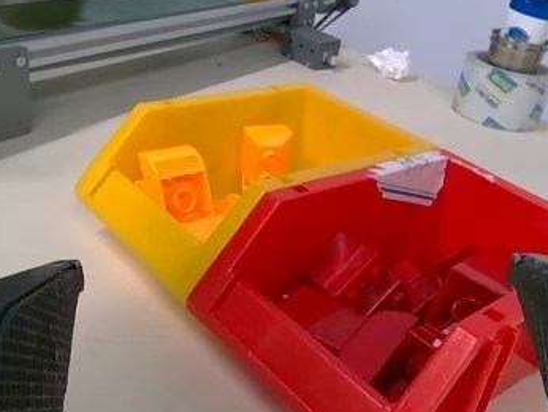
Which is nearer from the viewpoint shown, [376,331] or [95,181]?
[376,331]

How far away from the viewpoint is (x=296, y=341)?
24.3 centimetres

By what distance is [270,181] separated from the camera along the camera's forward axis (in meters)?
0.28

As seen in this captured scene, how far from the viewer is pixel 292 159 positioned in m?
0.43

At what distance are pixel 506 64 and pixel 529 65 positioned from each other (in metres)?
0.03

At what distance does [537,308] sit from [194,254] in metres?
0.20

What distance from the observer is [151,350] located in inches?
10.81

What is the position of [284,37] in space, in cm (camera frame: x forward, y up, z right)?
(73.5, 19.2, 1.1)

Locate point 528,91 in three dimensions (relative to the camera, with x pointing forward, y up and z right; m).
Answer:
(0.644, 0.113, 0.251)

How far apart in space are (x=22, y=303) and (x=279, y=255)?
0.21 m

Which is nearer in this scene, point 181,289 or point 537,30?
point 181,289

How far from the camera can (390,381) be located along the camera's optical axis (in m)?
0.25

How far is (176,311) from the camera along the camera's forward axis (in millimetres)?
303

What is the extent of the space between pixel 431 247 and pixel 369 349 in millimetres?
114

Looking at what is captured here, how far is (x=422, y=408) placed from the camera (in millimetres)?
205

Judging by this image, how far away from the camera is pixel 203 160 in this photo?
0.38m

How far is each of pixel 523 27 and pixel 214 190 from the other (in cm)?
40.3

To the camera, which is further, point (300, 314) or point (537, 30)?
point (537, 30)

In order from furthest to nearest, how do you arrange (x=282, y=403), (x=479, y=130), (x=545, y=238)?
(x=479, y=130) > (x=545, y=238) > (x=282, y=403)

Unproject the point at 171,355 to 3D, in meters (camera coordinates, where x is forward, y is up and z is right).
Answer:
(0.274, -0.066, -0.045)

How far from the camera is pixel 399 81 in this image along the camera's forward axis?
72.4 centimetres

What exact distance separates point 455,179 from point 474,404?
0.498ft

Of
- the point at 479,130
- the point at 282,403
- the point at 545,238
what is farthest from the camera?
the point at 479,130
